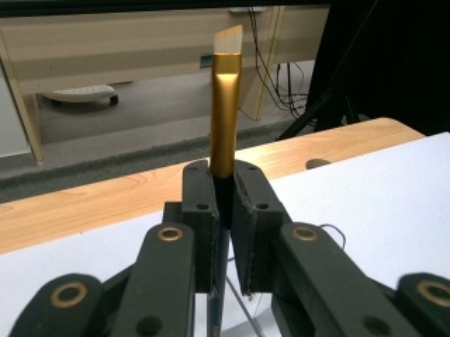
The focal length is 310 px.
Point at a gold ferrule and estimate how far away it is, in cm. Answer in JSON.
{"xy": [227, 70], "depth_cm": 8.9}
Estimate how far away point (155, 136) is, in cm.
154.2
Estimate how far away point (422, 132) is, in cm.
123.7
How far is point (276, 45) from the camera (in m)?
1.53
